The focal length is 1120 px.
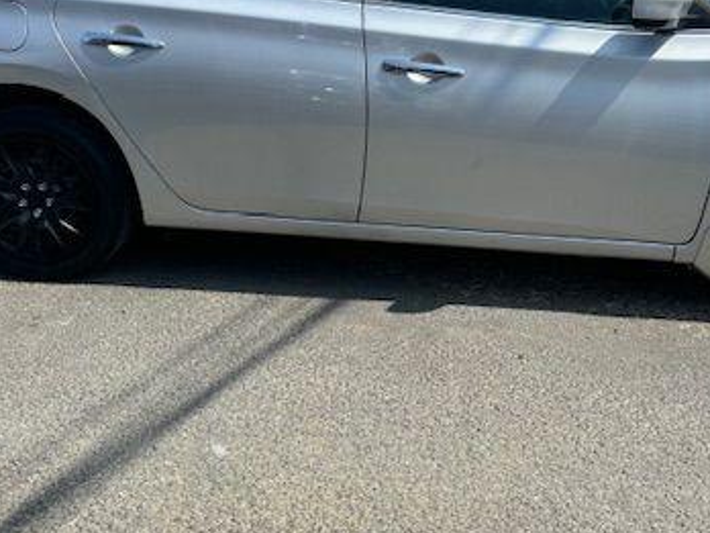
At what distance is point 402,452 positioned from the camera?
11.2 ft

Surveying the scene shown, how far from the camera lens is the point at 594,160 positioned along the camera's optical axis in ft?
13.5

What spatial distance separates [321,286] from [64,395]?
128cm

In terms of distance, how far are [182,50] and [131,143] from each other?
444 millimetres

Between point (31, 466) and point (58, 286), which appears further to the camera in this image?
point (58, 286)

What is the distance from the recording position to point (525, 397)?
148 inches

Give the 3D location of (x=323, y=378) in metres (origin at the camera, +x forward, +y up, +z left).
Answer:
(3.90, -0.39, 0.11)

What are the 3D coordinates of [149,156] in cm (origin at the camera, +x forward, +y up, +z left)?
(449, 44, 81)

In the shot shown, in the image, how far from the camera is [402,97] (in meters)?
4.17

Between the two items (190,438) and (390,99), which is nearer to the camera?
(190,438)

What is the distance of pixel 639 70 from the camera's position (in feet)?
13.2

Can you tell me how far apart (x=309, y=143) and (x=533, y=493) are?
1.73 m

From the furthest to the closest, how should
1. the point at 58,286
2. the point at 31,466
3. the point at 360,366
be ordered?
the point at 58,286
the point at 360,366
the point at 31,466

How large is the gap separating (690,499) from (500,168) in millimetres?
1523

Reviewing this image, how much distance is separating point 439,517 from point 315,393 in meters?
0.85

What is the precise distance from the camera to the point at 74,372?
13.1ft

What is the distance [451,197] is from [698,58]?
1049mm

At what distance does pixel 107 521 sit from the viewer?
3.11 metres

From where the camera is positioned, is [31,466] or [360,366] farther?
[360,366]

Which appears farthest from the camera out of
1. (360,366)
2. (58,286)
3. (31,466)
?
(58,286)

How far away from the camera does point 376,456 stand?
3.40 meters

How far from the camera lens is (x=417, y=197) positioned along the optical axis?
4309 millimetres

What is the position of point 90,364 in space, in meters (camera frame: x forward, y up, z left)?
(4.04, -0.34, 0.93)
